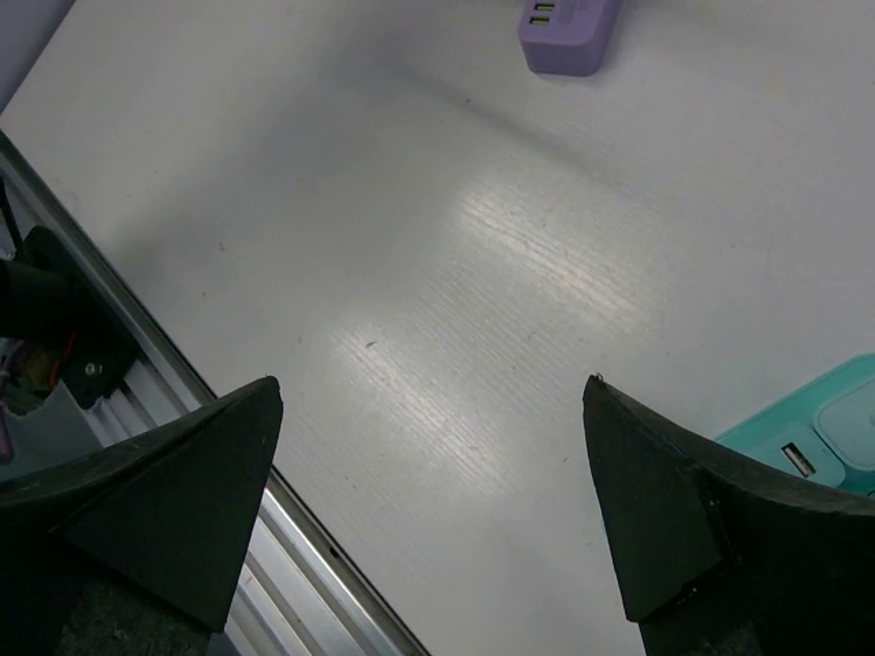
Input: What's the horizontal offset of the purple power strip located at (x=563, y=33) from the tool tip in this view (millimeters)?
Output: Right by 72 mm.
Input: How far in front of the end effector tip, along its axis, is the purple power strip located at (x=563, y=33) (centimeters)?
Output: ~25.8 cm.
